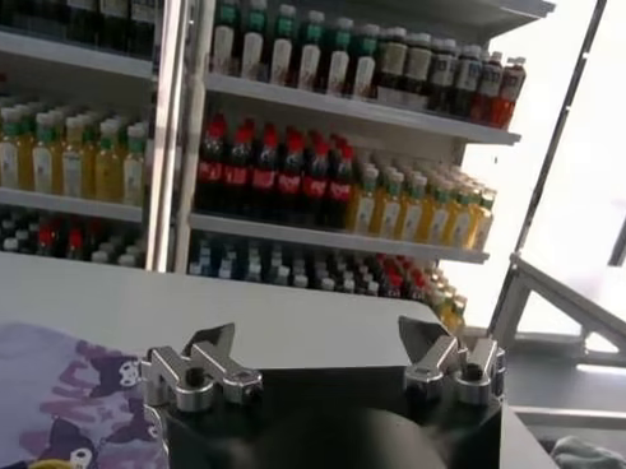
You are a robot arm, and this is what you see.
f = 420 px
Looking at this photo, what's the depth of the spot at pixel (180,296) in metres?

0.548m

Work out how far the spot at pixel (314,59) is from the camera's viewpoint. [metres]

1.085m

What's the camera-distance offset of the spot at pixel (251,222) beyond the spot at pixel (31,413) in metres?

0.805m

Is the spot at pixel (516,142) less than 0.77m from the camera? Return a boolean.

False

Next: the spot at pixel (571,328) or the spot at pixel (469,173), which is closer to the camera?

The spot at pixel (469,173)

